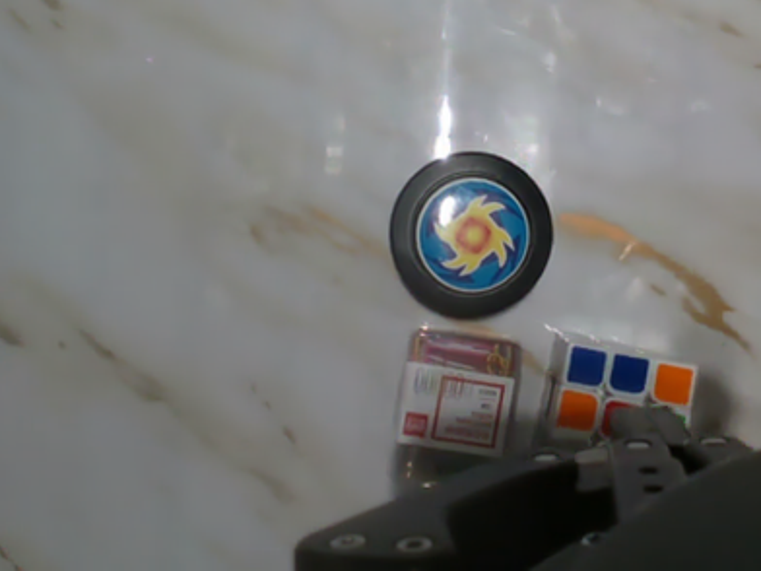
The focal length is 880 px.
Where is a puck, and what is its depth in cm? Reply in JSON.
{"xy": [470, 218], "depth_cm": 38.7}
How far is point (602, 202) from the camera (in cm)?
41.9
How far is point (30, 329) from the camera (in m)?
0.405
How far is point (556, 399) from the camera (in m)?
0.361
